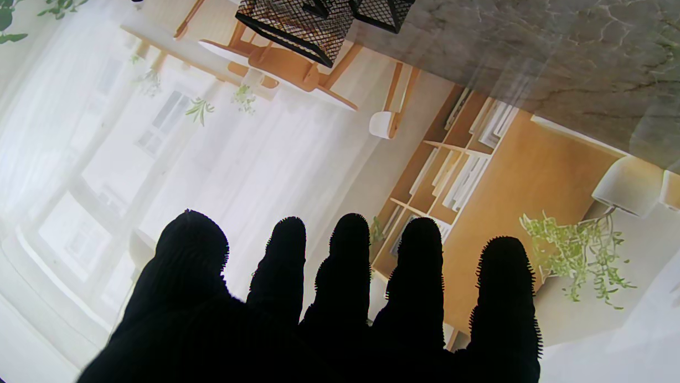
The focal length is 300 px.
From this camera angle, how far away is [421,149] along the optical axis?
50.8 cm

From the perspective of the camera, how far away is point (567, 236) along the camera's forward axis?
455 millimetres

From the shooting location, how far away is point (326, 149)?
21.44 inches

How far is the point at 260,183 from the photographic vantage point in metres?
0.564

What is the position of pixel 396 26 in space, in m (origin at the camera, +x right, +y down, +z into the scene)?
(0.056, -0.163, 0.302)

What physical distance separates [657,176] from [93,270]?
1005 millimetres

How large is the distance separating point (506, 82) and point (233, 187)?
47.8cm

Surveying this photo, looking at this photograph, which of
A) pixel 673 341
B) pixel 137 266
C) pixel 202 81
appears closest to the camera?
pixel 673 341

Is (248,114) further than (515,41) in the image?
Yes

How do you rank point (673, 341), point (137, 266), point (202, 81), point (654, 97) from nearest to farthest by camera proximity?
point (654, 97), point (673, 341), point (137, 266), point (202, 81)

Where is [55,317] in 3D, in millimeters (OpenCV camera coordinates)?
(-609, 269, 626)

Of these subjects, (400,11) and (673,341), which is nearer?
(400,11)

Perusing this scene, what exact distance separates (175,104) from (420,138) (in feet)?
1.737

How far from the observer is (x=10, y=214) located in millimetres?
702

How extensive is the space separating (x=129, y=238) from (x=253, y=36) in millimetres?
495

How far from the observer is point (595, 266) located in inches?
17.48

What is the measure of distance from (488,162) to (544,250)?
157 millimetres

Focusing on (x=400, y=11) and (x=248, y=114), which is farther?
(x=248, y=114)

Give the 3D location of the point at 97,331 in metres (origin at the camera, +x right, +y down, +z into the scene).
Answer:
(-0.497, 0.286, 0.600)

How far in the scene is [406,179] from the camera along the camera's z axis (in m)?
0.505

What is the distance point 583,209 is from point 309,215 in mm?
427

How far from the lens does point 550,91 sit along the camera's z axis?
368 mm

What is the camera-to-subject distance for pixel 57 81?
29.01 inches
